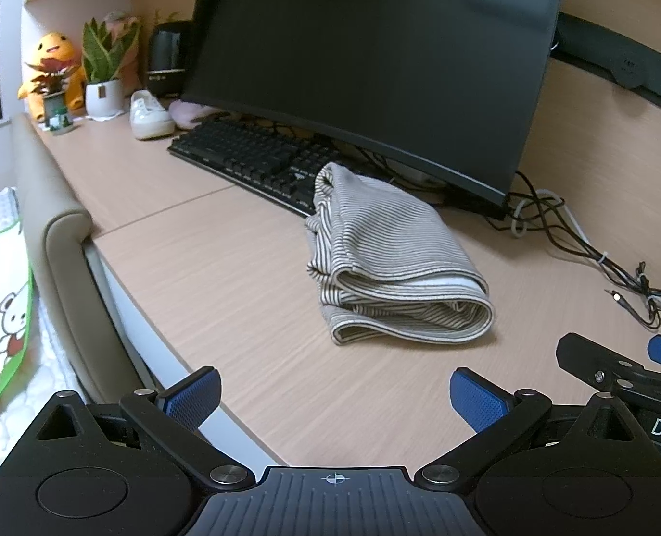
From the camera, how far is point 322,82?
488mm

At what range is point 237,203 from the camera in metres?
0.50

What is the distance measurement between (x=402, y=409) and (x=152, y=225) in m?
0.38

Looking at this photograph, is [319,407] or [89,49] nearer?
[319,407]

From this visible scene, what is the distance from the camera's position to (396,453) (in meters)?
0.23

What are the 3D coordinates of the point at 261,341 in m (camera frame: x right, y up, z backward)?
(-0.061, -0.064, -0.307)

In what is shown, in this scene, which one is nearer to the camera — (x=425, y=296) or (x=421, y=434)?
(x=421, y=434)

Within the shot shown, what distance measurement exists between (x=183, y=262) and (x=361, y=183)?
0.712 ft

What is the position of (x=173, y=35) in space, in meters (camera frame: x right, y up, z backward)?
(-0.447, 0.662, -0.791)

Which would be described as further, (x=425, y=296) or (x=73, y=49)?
(x=73, y=49)

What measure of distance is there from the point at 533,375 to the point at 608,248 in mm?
358

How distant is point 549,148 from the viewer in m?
0.49

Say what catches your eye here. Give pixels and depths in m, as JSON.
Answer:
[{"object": "folded striped garment", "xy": [396, 259], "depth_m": 0.316}, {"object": "keyboard", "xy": [256, 158], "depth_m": 0.544}]

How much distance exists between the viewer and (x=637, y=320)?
0.38 meters

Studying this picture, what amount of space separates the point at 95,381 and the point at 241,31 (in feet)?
2.14

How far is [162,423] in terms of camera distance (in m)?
0.07

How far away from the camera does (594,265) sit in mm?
485

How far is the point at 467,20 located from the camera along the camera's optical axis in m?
0.33
